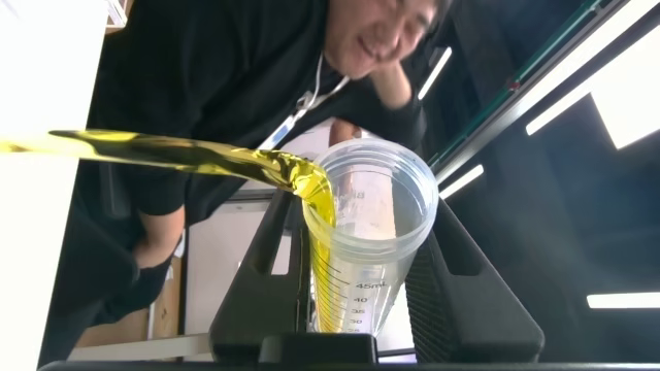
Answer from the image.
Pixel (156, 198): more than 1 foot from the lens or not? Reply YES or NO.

YES

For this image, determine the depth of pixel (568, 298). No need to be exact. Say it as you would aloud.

nine feet

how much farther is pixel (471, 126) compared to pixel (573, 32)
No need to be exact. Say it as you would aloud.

three feet

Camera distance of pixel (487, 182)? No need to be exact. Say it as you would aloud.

twelve feet

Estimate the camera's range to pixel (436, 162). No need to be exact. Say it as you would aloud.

thirteen feet

